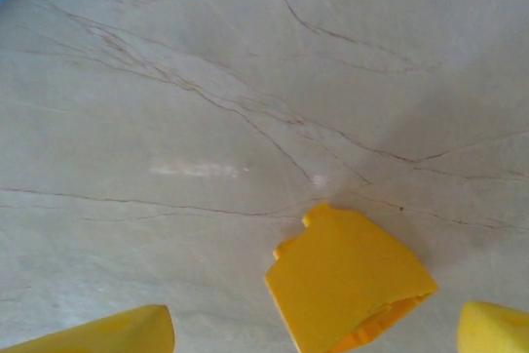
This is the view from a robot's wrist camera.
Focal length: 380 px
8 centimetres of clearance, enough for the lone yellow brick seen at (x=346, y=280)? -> yes
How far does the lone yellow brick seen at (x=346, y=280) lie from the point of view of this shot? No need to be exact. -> 10 centimetres
